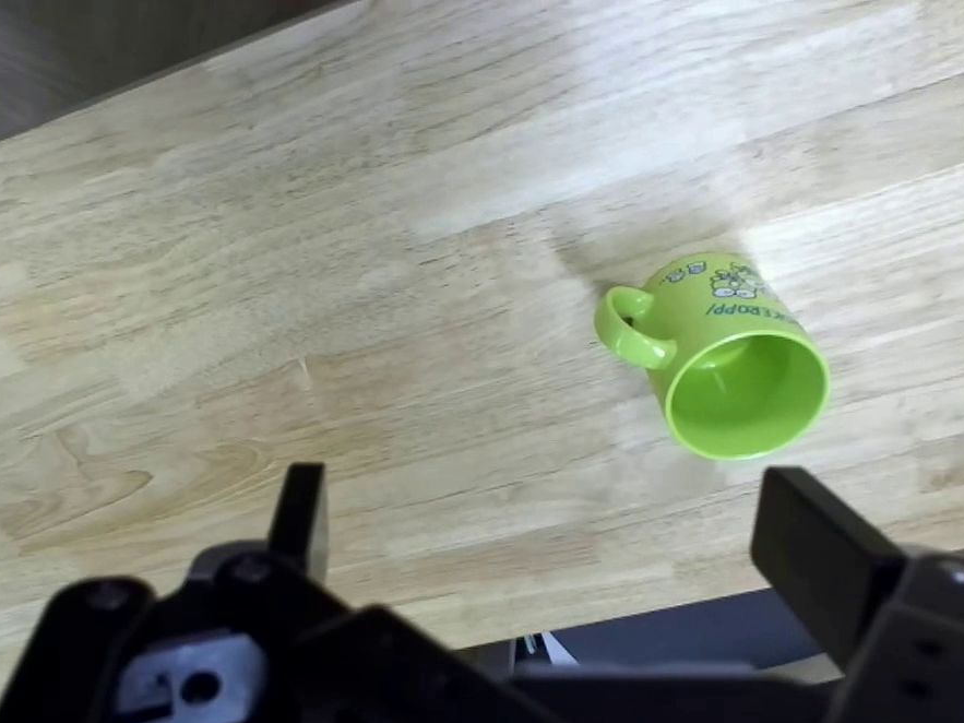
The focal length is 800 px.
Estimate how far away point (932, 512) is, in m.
0.60
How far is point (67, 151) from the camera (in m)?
0.46
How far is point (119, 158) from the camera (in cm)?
46.2
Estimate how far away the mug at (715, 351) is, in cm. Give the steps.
True size ≈ 12.3 cm
Edge pixels: (655, 273), (785, 444)
Size in the image = sqrt((785 - 655)^2 + (444 - 273)^2) = 215 px
Distance from the camera = focal length * true size / size in the image = 800 * 12.3 / 215 = 45.8 cm
